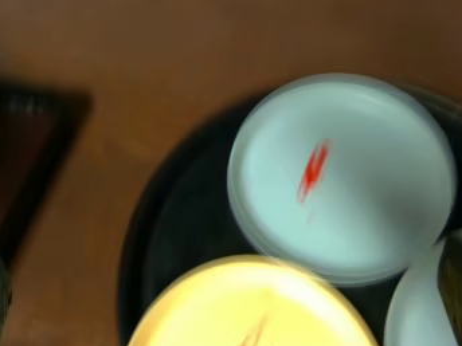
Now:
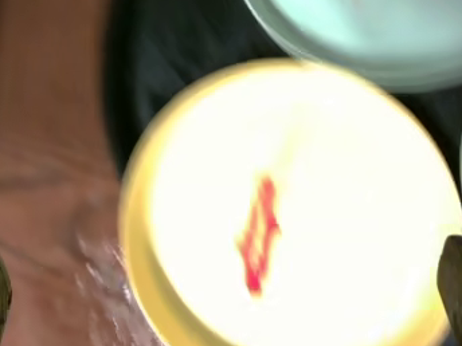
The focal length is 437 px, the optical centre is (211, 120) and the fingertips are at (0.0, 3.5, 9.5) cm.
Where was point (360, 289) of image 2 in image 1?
out of view
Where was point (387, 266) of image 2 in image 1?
out of view
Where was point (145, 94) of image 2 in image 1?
[152, 277]
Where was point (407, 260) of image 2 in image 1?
out of view
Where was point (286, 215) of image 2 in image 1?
out of view
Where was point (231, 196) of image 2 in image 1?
out of view
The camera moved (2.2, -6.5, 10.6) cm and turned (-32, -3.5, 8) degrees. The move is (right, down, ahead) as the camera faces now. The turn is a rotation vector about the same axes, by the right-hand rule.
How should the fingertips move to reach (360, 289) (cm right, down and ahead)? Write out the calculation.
Match in image 1: out of view, so can't triangulate
Estimated depth ≈ 25.1 cm
Right of the camera ≈ 8.7 cm
Down from the camera ≈ 9.8 cm
From the fingertips = (right, down, depth) − fingertips = (8.7, 9.8, 25.1) − (0.0, 3.5, 9.5) = (8.7, 6.3, 15.6) cm
Is that point where the fingertips would close? no
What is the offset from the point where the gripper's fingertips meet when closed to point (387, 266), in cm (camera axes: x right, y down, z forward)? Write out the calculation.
Match in image 1: out of view, so can't triangulate
Estimated depth ≈ 24.4 cm
Right of the camera = (x − centre x) × depth / focal length = (387 − 211) × 24.4 / 437 = 9.8 cm
Down from the camera = (y − centre y) × depth / focal length = (266 − 120) × 24.4 / 437 = 8.2 cm
From the fingertips = (right, down, depth) − fingertips = (9.8, 8.2, 24.4) − (0.0, 3.5, 9.5) = (9.8, 4.7, 14.9) cm
Is that point where the fingertips would close? no
